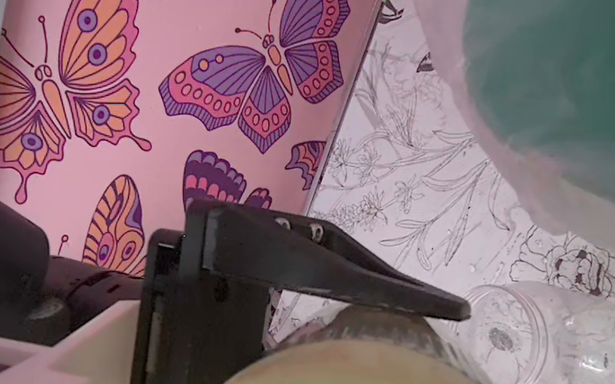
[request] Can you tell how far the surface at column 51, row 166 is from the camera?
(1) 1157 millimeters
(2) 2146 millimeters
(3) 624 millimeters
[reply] 3
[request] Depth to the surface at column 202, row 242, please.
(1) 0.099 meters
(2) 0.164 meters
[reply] 2
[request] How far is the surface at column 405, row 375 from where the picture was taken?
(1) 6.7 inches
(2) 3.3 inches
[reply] 2
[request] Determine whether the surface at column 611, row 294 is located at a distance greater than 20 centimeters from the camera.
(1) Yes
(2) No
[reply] 1
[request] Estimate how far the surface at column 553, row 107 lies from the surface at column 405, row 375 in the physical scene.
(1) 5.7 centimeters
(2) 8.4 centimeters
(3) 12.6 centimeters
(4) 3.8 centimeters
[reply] 3
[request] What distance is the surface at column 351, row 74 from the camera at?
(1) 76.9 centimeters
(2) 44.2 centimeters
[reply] 1
